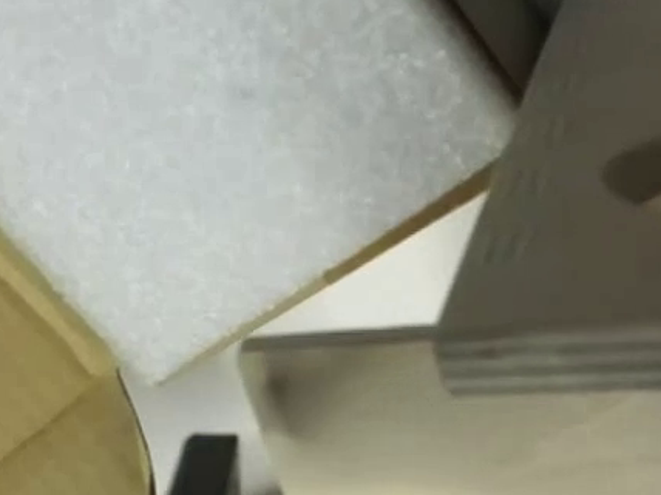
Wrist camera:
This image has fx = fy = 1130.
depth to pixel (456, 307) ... 5.8 inches.
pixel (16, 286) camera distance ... 11.3 inches.
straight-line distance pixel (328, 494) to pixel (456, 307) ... 1.8 inches.
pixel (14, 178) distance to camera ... 10.5 inches.
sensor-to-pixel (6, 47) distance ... 9.8 inches.
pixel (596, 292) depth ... 5.6 inches.
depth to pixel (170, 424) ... 12.7 inches.
